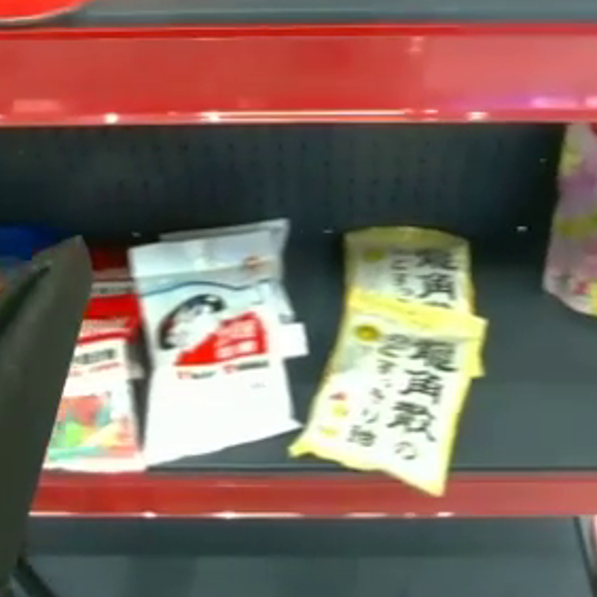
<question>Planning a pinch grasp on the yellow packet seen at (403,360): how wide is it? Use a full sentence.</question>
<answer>The breadth of the yellow packet seen at (403,360) is about 12.4 cm.</answer>
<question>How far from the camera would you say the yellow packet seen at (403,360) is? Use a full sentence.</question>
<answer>The yellow packet seen at (403,360) sits 65.2 cm from the camera.</answer>
